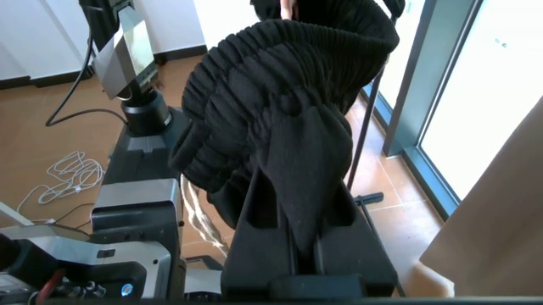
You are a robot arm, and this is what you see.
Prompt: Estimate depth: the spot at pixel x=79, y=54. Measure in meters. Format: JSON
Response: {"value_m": 2.443}

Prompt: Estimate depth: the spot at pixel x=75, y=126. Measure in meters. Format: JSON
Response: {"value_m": 2.101}

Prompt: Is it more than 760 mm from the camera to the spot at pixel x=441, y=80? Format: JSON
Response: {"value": true}

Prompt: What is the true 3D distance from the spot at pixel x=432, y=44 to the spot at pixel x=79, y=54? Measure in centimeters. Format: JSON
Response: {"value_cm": 277.0}

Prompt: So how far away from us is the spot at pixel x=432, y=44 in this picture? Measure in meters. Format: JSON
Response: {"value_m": 1.093}

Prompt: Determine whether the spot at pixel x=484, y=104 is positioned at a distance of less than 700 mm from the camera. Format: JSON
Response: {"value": false}

